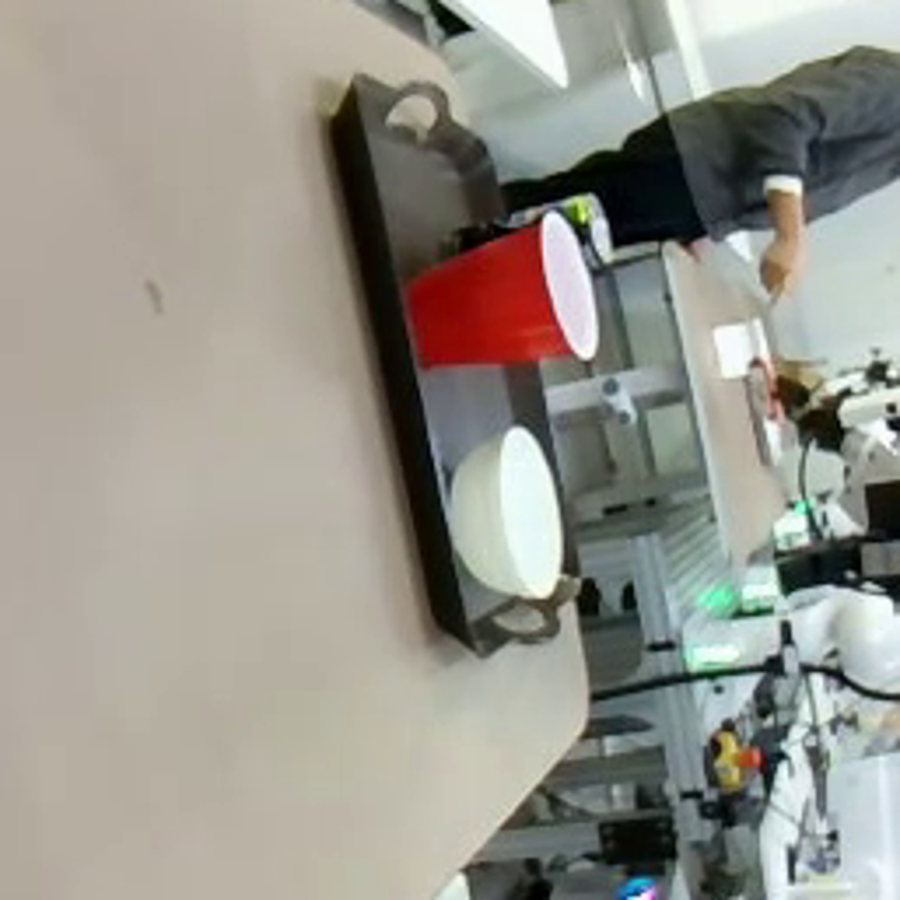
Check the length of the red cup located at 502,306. 125 mm
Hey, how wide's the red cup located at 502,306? 81 mm
